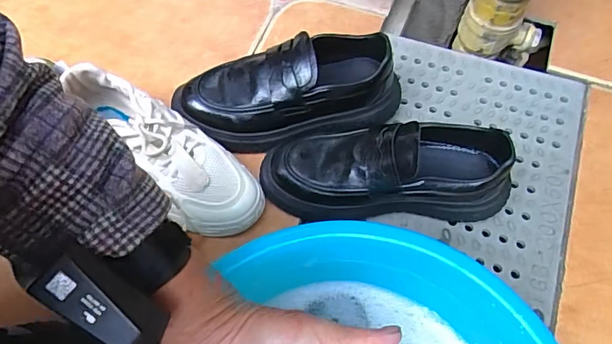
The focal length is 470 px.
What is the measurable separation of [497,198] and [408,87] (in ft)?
0.701

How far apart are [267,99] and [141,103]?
5.67 inches

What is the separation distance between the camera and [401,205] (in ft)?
1.777

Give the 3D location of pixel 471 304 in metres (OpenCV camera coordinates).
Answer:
(0.145, 0.116, 0.409)

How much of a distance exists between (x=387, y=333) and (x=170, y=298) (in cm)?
14.6

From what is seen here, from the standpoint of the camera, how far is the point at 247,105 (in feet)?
1.867

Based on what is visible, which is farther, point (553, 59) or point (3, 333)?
point (553, 59)

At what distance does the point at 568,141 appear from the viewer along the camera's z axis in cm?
60.6

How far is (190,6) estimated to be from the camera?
0.741 metres

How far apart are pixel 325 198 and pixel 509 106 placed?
0.303 meters

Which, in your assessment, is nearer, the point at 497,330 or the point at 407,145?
the point at 497,330

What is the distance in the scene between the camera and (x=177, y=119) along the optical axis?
1.784 ft

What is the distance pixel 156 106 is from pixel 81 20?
1.047 ft

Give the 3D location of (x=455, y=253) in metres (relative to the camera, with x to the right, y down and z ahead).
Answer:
(0.129, 0.070, 0.404)

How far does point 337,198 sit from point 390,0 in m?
0.383

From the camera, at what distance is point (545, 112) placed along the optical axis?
2.059 feet

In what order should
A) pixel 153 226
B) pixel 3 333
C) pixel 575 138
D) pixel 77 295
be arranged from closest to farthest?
pixel 77 295, pixel 153 226, pixel 3 333, pixel 575 138

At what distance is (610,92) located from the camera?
2.099 feet

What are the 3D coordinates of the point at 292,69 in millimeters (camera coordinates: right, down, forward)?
(-16, -121, 556)

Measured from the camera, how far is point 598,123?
0.620 metres

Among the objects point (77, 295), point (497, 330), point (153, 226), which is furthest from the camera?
point (497, 330)

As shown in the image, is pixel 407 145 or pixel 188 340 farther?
pixel 407 145

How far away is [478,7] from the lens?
65.4 centimetres
